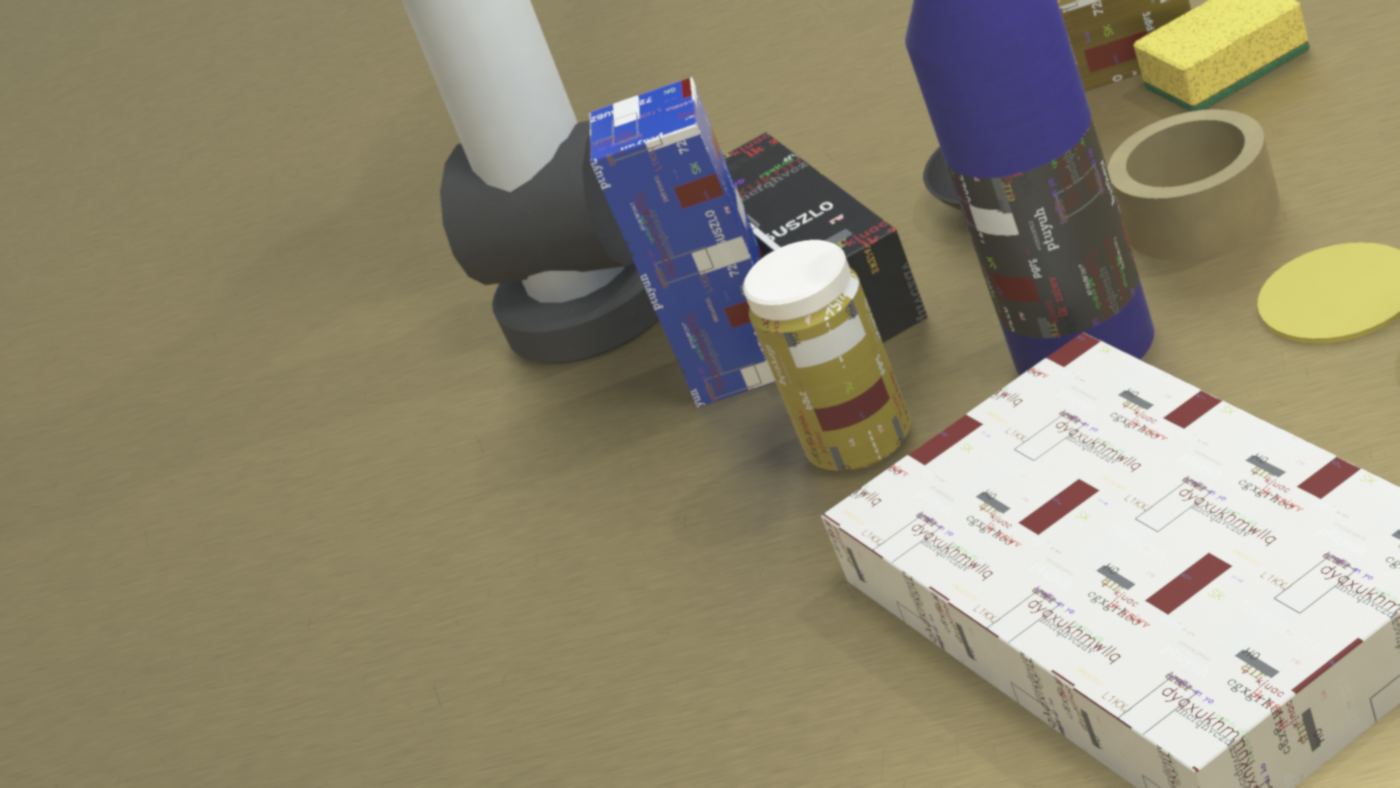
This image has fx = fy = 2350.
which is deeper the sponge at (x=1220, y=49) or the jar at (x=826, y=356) the sponge
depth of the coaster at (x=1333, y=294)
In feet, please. 4.6 ft
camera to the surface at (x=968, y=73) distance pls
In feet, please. 4.2 ft
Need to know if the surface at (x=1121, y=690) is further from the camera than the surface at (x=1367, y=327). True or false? false
